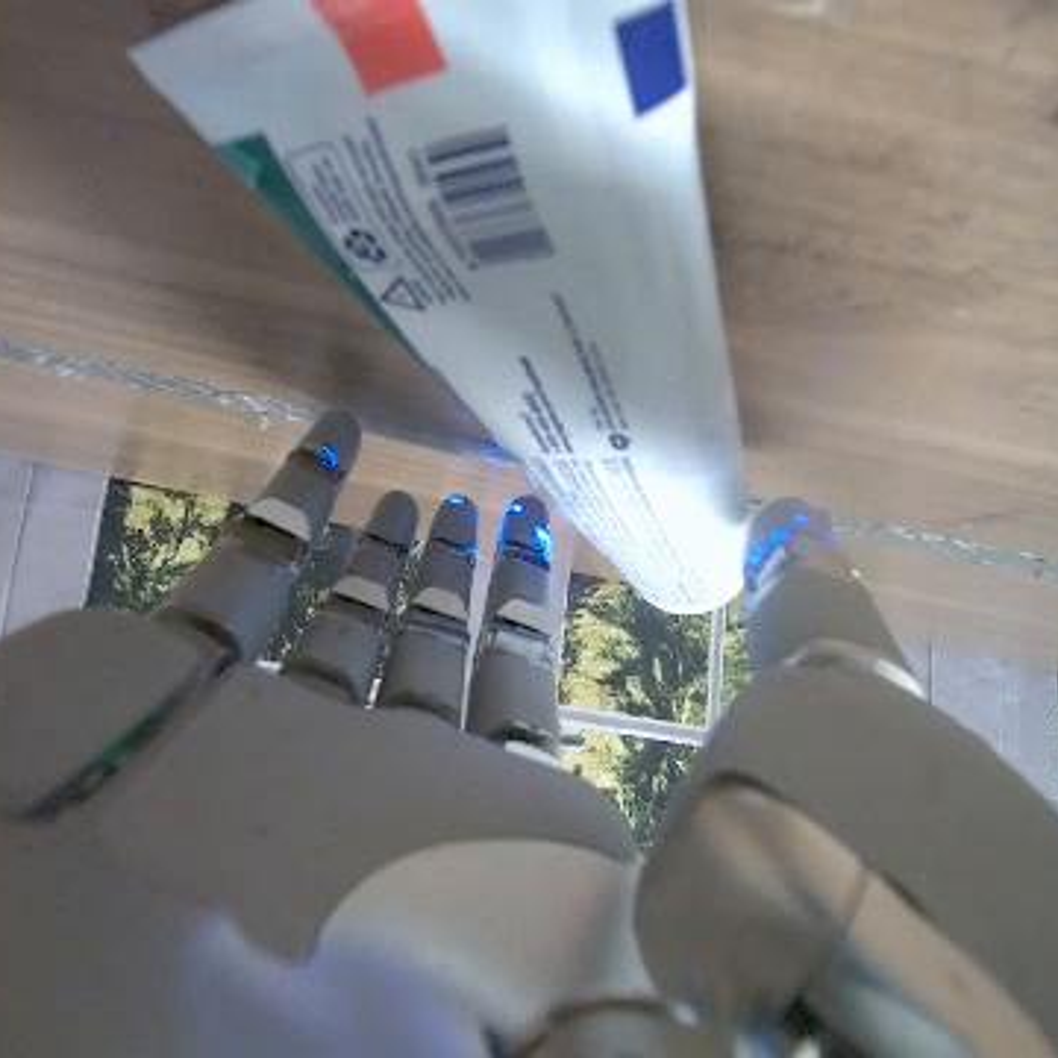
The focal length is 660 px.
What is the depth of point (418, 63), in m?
0.06
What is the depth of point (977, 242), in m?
0.08
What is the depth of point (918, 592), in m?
0.30
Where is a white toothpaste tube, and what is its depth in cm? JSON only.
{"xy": [456, 133], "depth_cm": 7.0}
